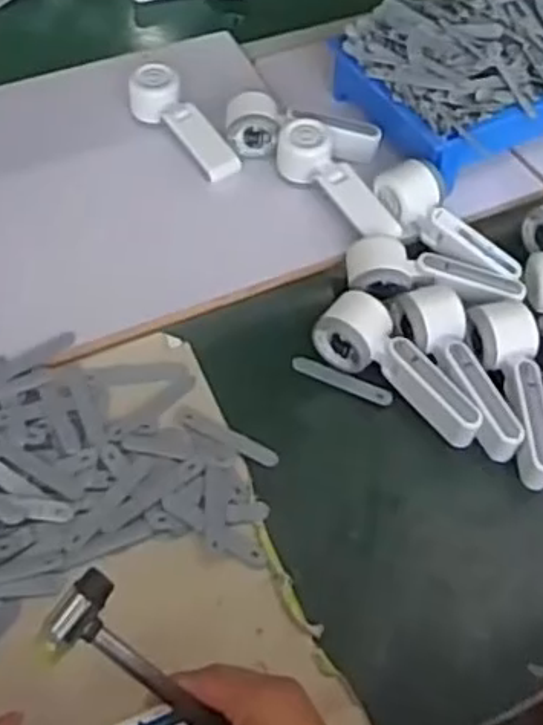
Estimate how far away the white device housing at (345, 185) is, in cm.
88.1
